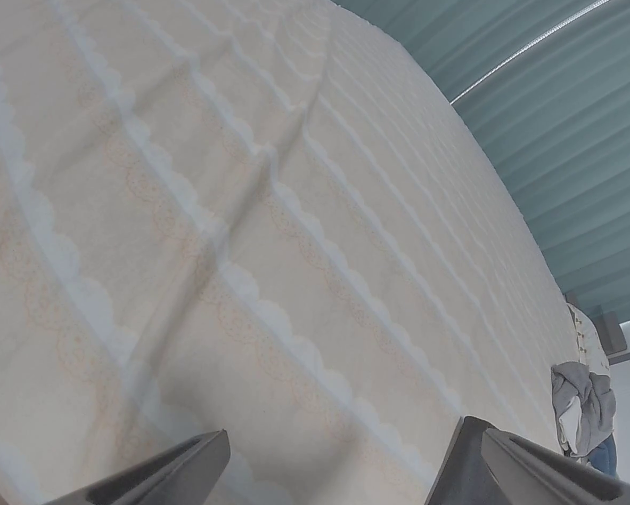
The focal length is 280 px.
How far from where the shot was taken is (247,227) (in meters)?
0.18

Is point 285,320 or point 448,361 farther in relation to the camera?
point 448,361

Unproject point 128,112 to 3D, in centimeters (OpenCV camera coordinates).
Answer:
(-12.5, -9.6, 16.2)

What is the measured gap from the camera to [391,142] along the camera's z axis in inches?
15.18

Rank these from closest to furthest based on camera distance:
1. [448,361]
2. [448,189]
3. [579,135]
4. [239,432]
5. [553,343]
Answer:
[239,432] → [448,361] → [448,189] → [553,343] → [579,135]

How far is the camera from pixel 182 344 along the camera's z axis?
0.407 ft

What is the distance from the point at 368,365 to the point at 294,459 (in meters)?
0.08

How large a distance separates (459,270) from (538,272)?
28.15 inches

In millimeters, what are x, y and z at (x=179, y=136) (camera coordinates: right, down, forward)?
(-93, -81, 181)

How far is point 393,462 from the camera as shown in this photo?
0.15 m

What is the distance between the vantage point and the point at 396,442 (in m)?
0.16

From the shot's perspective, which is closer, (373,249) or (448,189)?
(373,249)

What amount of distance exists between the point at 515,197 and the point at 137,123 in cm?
169.5

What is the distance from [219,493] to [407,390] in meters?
0.15

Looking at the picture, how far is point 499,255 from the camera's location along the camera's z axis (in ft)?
1.64

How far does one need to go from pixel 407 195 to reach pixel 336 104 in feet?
0.48

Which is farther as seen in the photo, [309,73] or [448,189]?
[448,189]

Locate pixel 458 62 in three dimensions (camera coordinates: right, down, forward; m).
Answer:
(0.702, -1.032, 1.214)

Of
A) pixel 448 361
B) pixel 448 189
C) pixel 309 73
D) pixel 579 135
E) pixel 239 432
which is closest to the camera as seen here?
pixel 239 432

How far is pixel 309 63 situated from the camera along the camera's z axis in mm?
347

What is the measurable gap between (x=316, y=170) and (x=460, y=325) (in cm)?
22.6

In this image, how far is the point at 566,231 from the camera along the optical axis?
3.904 ft

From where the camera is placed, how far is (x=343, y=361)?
0.17m
